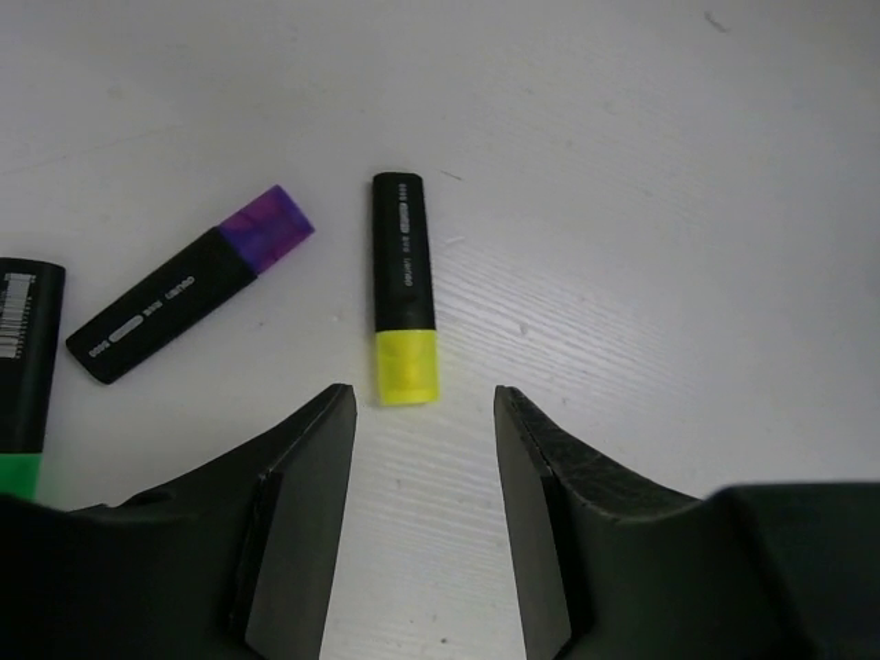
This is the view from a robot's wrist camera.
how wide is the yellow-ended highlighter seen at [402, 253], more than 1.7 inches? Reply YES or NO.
NO.

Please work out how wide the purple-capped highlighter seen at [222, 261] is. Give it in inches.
1.0 inches.

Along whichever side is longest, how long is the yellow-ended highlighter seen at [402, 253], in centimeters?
10.3 centimeters.

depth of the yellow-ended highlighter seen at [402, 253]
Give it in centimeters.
23.7 centimeters.

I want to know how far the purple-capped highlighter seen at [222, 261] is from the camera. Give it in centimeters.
21.8 centimeters.

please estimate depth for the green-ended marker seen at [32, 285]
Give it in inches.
8.0 inches.

